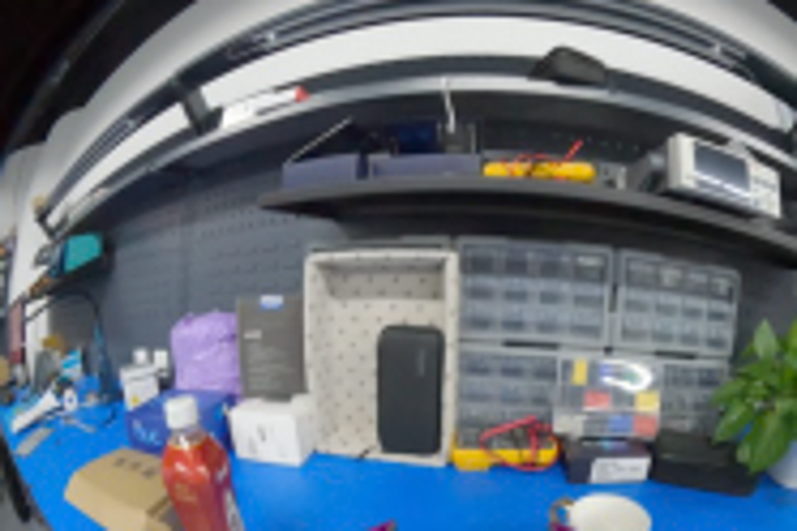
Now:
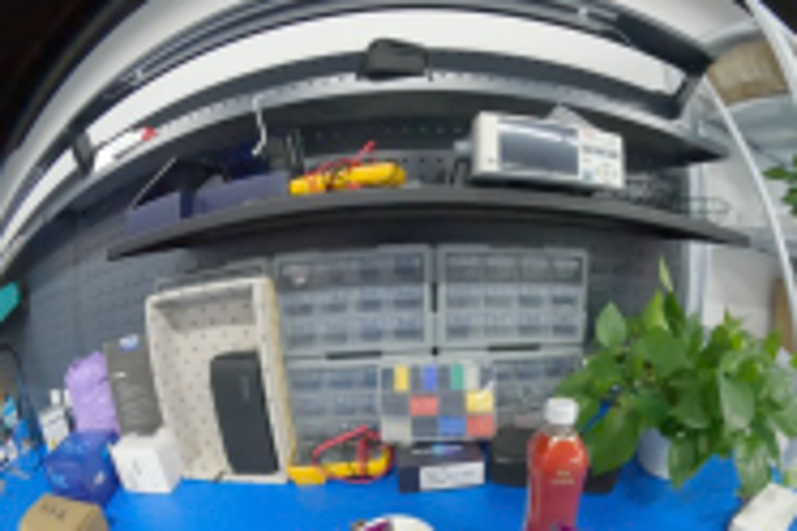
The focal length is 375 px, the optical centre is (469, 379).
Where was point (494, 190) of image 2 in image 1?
[682, 204]
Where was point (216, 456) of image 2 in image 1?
[359, 432]
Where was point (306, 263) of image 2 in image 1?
[493, 247]
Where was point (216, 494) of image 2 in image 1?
[357, 472]
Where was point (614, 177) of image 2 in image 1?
[773, 207]
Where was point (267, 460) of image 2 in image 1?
[429, 440]
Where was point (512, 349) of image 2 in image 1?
[674, 355]
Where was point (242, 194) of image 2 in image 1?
[427, 170]
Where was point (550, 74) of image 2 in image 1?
[694, 104]
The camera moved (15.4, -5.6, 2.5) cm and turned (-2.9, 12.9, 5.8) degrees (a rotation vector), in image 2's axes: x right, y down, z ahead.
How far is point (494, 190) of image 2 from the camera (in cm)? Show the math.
Same point in image 1: (682, 204)
Lens distortion: too large to triangulate
Depth ≈ 45.7 cm
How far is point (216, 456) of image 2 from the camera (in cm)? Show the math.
Same point in image 1: (359, 432)
Lens distortion: too large to triangulate
Depth ≈ 61.4 cm
